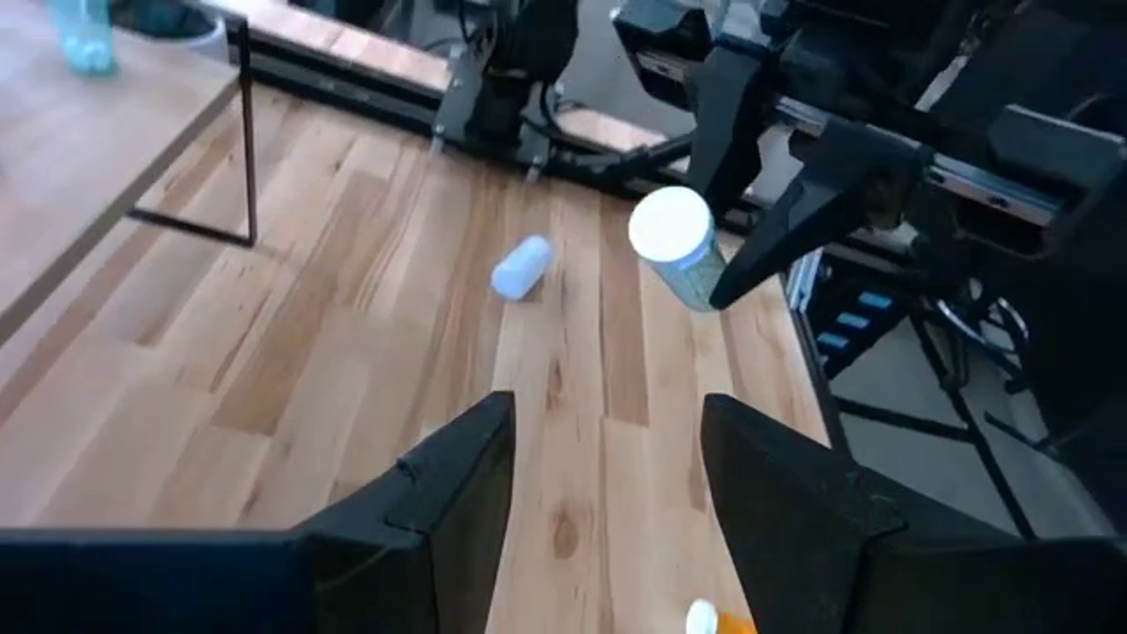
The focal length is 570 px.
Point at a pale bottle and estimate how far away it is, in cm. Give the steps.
Pixel: (520, 266)
Edges: (498, 293), (549, 242)
Size in the image = sqrt((549 - 498)**2 + (293 - 242)**2) = 72 px
Physical size ~ 6.8 cm
Distance = focal length * physical size / size in the image = 570 * 6.8 / 72 = 53.8 cm
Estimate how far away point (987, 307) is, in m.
2.374
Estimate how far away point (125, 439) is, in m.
0.328
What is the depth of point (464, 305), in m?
0.481
